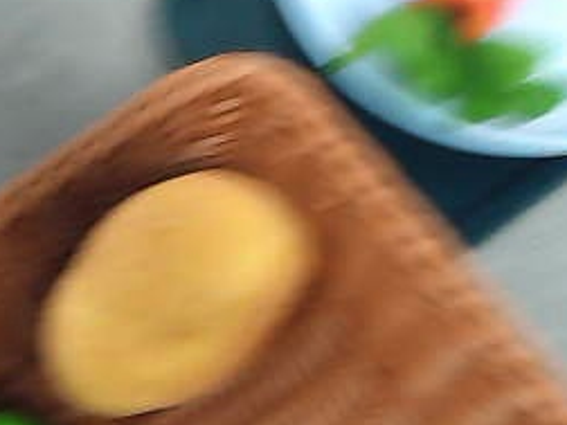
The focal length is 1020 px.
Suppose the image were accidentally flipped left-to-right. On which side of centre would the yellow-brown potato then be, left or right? right
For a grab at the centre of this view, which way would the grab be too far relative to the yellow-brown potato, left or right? right
